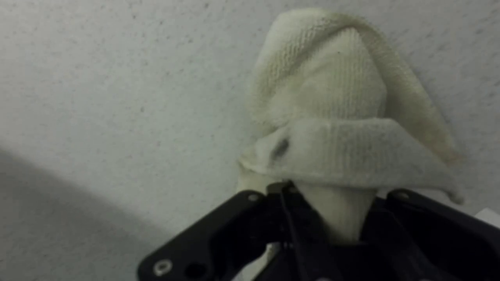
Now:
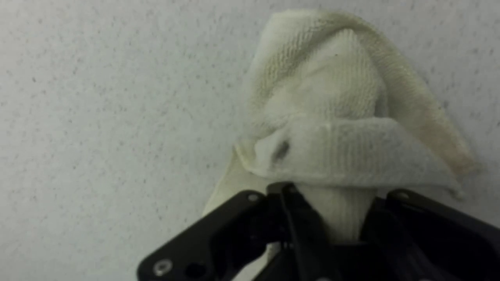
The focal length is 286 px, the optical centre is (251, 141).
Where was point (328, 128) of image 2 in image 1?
moved
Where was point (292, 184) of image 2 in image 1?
moved
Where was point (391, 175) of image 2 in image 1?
moved
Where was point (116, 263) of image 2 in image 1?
[92, 71]
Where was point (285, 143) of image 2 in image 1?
moved
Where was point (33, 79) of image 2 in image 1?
out of view
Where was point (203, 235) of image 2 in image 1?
on the gripper
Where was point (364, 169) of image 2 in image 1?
moved
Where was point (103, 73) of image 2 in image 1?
out of view
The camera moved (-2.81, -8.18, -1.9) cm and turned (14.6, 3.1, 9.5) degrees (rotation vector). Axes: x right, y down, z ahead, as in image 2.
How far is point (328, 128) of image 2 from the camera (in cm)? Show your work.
Same point in image 1: it moved, so can't triangulate
Estimated depth ≈ 12.0 cm
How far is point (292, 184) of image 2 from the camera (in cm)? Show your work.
Same point in image 1: it moved, so can't triangulate
Estimated depth ≈ 13.3 cm
